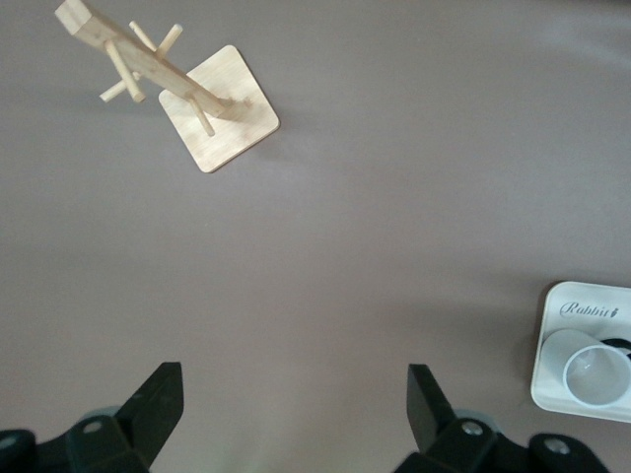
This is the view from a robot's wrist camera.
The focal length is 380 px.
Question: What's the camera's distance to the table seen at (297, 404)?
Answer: around 69.2 cm

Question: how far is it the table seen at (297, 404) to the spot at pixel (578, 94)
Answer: around 69.7 cm

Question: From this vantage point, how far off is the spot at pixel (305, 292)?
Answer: around 67.0 cm

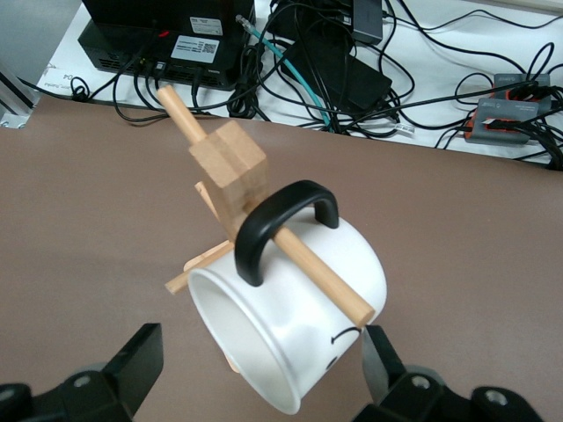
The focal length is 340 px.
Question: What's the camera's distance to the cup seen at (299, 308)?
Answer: around 16.4 cm

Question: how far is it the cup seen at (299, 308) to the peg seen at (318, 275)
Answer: around 3.6 cm

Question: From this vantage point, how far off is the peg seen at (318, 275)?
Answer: around 13.5 cm

